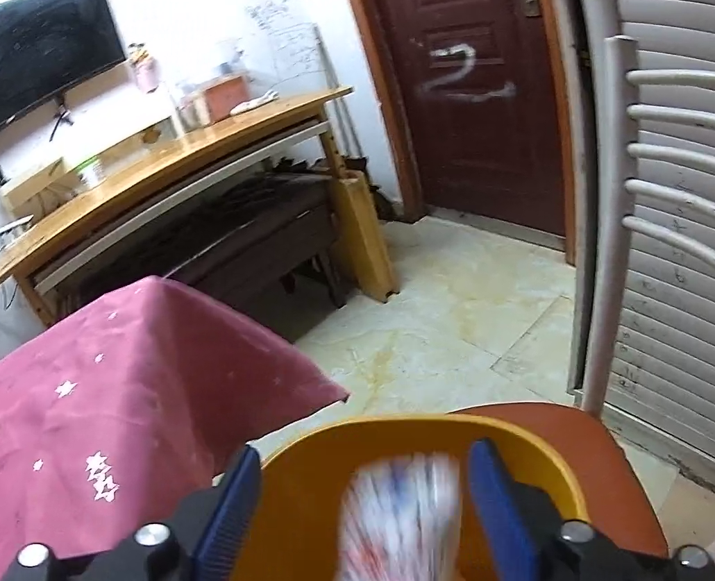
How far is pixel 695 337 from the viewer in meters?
0.567

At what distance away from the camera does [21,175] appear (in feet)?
3.680

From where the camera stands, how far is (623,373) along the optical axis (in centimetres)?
74.0

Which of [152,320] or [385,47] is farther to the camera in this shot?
[385,47]

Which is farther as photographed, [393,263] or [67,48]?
[393,263]

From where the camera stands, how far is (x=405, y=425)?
0.272 m

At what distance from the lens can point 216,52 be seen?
4.929 feet

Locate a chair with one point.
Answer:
(624, 455)

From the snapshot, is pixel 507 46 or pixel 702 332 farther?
pixel 507 46

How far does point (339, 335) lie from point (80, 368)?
1226 mm

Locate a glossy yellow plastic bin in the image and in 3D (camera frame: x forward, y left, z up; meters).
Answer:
(534, 462), at (0.231, -0.110, -0.104)

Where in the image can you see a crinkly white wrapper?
(402, 552)

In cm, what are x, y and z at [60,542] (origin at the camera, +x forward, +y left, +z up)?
(11.6, 12.0, -9.5)

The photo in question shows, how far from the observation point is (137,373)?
8.16 inches

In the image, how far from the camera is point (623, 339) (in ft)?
2.334

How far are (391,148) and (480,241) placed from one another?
1.934 feet

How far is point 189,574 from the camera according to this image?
0.207 ft

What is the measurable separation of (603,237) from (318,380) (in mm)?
322

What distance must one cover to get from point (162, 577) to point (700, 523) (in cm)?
99.8

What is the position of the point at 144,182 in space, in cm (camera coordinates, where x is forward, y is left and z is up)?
(90.9, 50.7, 27.1)
